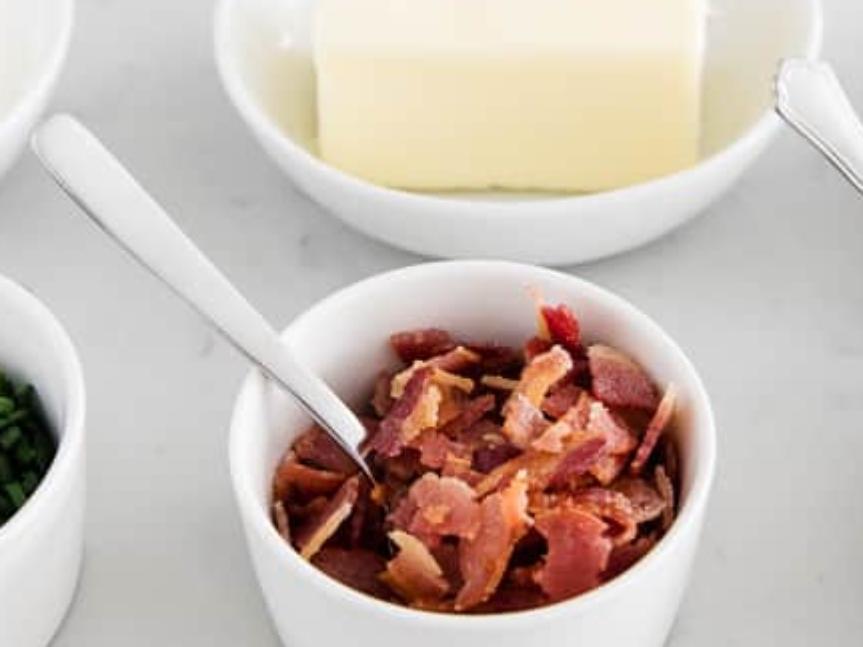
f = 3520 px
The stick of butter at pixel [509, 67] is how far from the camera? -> The estimated depth of the stick of butter at pixel [509, 67] from the camera is 70.0 cm.
